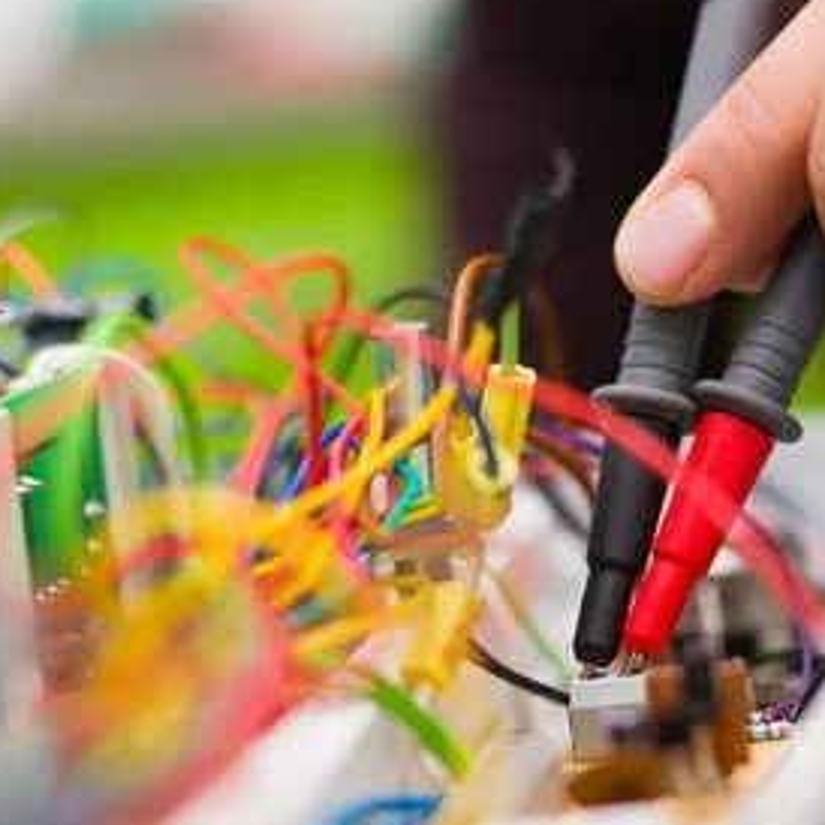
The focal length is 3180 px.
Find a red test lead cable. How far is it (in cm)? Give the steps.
Location: (736, 432)
Edge pixels: (639, 651), (823, 233)
Size in pixels = sqrt((823 - 639)**2 + (651 - 233)**2) = 457 px
Real size ~ 6.8 cm
Depth = focal length * real size / size in pixels = 3180 * 6.8 / 457 = 47.3 cm
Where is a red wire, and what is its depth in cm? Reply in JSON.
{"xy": [546, 398], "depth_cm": 49.9}
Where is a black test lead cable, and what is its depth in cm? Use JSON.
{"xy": [688, 323], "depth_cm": 48.0}
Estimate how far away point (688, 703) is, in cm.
44.1
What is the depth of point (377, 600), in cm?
46.2
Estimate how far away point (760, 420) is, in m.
0.47
